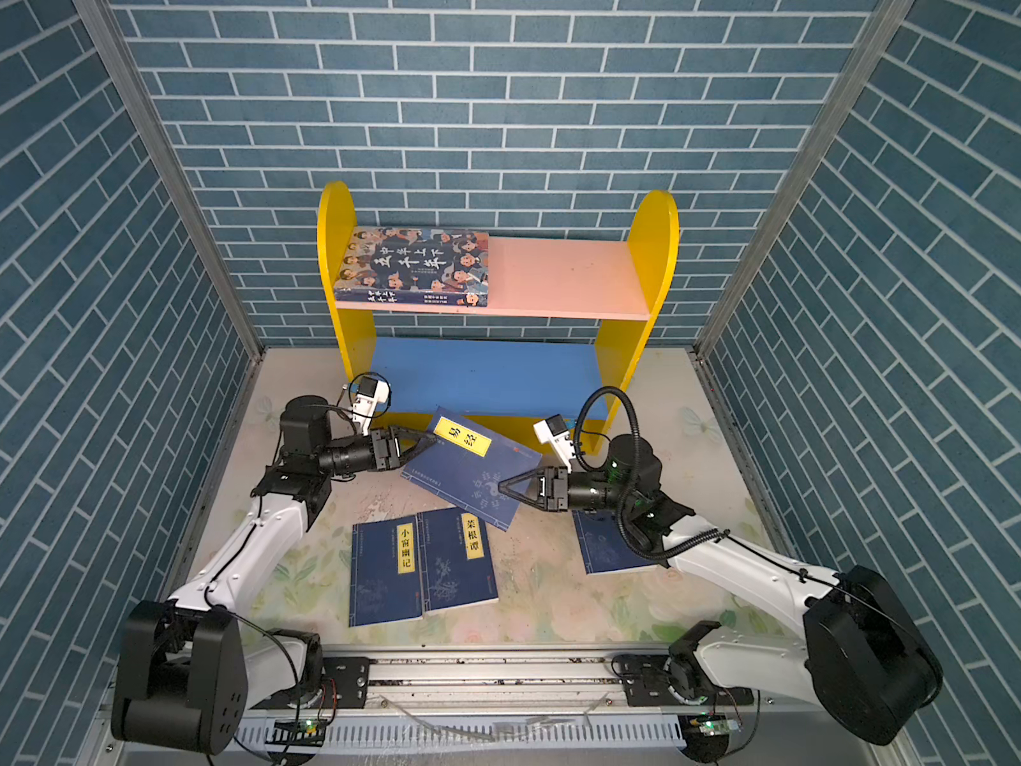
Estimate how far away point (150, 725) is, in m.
0.405
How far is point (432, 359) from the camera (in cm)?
104.8
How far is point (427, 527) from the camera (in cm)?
91.6
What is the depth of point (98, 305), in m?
0.735
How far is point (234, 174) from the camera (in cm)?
93.2
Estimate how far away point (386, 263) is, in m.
0.760
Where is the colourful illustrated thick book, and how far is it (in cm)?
(375, 266), 75.7 cm
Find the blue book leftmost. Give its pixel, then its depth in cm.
(385, 579), 85.2 cm
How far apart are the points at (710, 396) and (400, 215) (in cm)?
87.1
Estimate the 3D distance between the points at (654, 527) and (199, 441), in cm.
91.9
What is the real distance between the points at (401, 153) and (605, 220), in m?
0.445
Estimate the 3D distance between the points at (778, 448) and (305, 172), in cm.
112.7
